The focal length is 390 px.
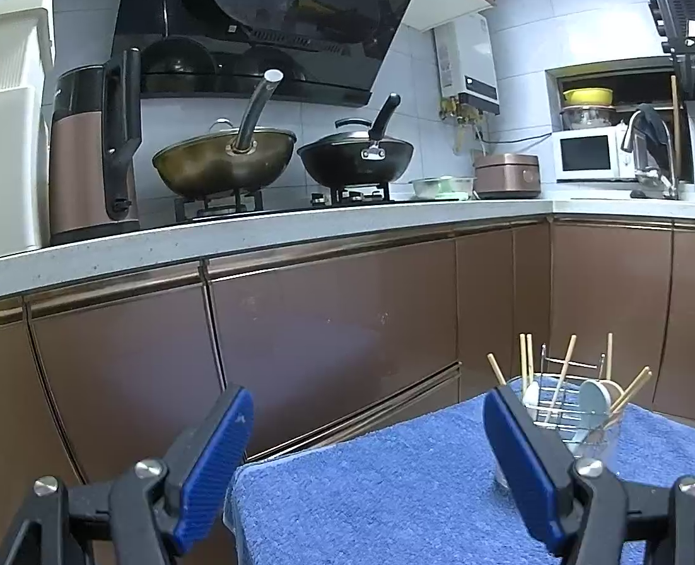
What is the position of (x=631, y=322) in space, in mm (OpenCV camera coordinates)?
(944, 134, 1031)

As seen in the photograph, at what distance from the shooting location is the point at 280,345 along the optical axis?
598 millimetres

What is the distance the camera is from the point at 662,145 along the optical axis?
109.5 centimetres

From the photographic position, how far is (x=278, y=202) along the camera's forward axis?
120.6cm

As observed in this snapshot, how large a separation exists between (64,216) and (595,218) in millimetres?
1387

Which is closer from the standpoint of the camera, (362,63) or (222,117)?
(222,117)

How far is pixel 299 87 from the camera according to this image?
113.6cm

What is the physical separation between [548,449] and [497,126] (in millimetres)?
2081

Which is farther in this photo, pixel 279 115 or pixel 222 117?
pixel 279 115

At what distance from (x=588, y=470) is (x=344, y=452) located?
50.0cm

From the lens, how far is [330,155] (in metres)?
0.94

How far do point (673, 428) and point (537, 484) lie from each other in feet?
1.91

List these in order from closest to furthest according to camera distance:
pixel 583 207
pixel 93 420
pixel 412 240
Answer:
pixel 93 420 → pixel 412 240 → pixel 583 207

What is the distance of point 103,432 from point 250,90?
996mm

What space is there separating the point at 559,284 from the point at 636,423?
2.846 ft

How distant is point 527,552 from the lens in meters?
0.29

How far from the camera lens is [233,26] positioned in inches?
32.43

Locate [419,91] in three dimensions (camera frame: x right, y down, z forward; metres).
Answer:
(0.312, -0.854, 1.553)

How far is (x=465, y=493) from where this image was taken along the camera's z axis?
0.41m

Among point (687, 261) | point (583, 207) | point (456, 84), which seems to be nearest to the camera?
point (687, 261)

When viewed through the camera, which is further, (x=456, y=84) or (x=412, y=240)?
(x=456, y=84)

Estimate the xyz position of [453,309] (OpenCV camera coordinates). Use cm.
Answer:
(24.6, 6.3, 87.7)

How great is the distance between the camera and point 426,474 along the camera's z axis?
45.8 centimetres
